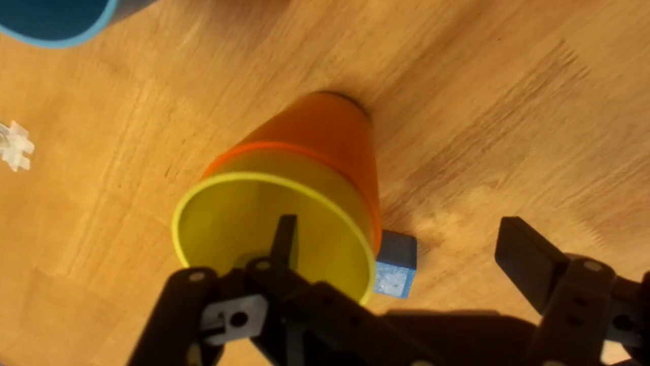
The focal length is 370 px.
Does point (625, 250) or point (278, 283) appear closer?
point (278, 283)

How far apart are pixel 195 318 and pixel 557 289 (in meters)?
0.092

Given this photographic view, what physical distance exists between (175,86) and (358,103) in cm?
11.0

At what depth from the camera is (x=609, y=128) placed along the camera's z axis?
0.611 ft

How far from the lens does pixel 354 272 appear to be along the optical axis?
0.153 metres

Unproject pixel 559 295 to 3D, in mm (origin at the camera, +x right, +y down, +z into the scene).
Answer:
(59, 28, 94)

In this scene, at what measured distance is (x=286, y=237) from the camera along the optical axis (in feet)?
0.442

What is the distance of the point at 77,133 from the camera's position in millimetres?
259

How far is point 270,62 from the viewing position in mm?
203

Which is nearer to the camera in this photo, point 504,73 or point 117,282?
point 504,73

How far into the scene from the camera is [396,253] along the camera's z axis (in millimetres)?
235

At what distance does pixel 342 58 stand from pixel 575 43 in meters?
0.108

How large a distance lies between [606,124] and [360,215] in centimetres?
14.5

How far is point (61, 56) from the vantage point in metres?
0.228

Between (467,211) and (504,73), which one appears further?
(467,211)

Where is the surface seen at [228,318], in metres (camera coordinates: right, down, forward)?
(-0.030, 0.040, 0.113)

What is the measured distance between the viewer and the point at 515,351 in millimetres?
83
